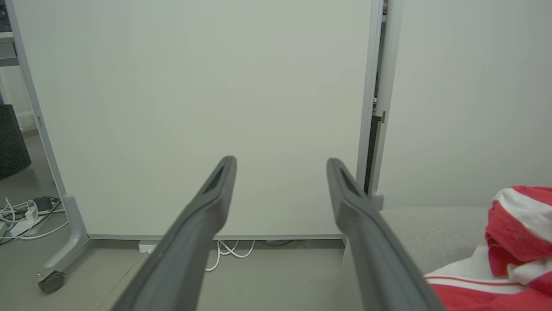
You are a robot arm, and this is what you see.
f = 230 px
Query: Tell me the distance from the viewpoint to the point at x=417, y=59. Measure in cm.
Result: 58.3
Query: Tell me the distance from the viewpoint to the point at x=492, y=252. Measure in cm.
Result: 23.6
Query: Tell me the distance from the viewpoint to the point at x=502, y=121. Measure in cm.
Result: 61.9
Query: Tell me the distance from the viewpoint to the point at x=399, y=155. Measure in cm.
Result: 68.1
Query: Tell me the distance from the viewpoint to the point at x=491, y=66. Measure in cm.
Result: 57.0
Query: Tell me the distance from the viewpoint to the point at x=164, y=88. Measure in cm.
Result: 64.2
